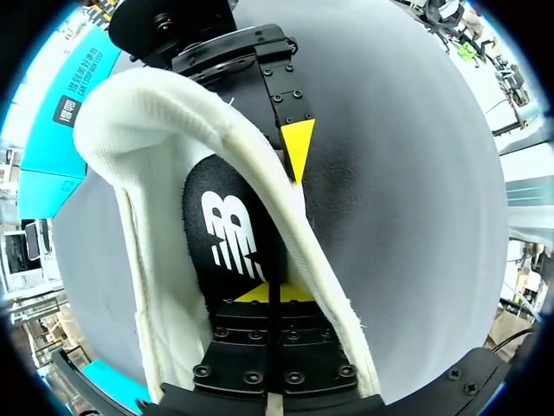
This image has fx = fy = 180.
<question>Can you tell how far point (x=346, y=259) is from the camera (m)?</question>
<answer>About 0.130 m.</answer>
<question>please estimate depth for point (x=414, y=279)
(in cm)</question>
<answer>About 12.4 cm.</answer>
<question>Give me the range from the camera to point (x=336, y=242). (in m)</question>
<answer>About 0.131 m.</answer>
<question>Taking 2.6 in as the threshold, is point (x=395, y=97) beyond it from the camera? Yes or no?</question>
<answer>Yes.</answer>
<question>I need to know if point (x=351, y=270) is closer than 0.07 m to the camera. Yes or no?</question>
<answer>No.</answer>
